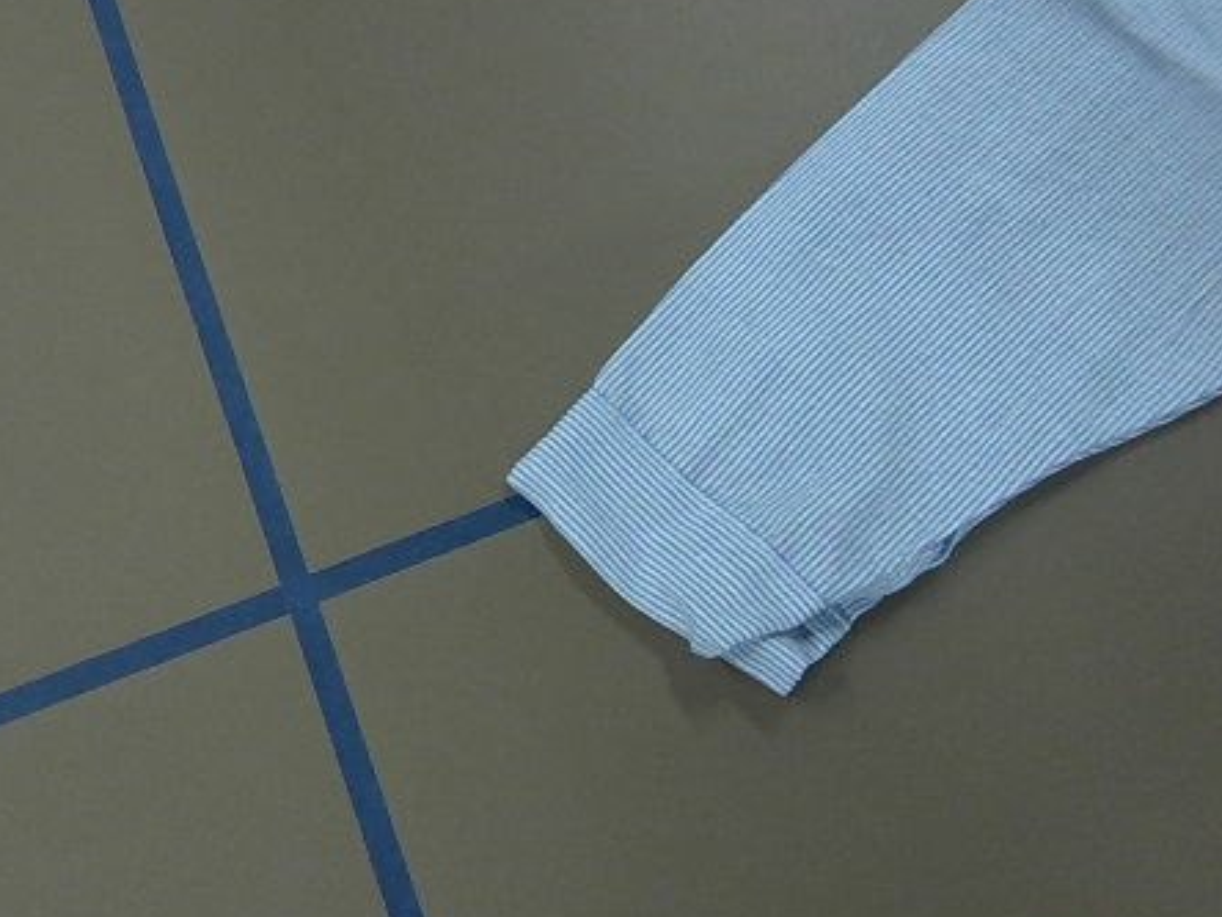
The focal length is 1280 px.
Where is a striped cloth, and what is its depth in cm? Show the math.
Pixel: (1099, 205)
Opposite edges: (908, 60), (1208, 397)
Size in the image = sqrt((1208 - 908)^2 + (397 - 60)^2) = 451 px
Physical size ≈ 15.8 cm
Distance = focal length * physical size / size in the image = 1280 * 15.8 / 451 = 44.8 cm
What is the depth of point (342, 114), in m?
0.48
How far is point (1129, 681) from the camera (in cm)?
40.7
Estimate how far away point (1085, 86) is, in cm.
46.9
